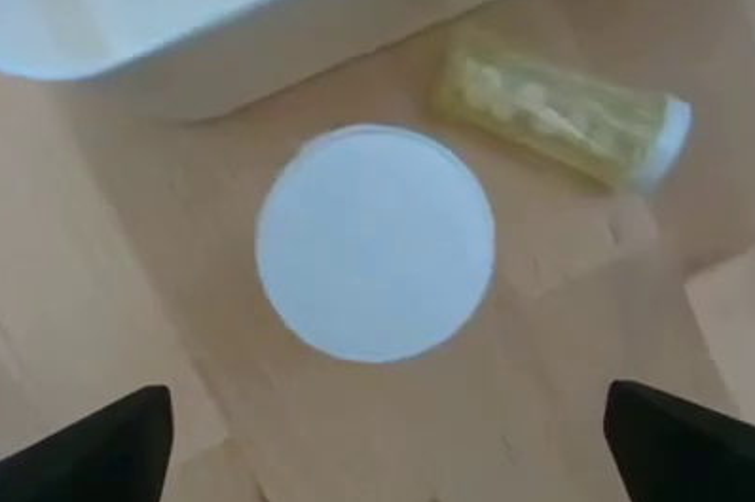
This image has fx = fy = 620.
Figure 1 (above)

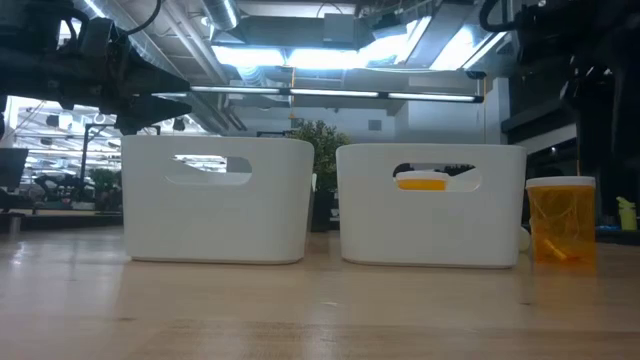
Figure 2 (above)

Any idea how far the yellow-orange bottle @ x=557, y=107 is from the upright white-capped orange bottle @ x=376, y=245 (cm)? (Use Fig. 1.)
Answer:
I get 8.3 centimeters.
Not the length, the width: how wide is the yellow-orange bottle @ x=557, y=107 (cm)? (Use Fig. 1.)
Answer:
I'd estimate 2.4 centimeters.
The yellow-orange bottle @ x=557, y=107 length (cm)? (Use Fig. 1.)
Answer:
6.5 centimeters.
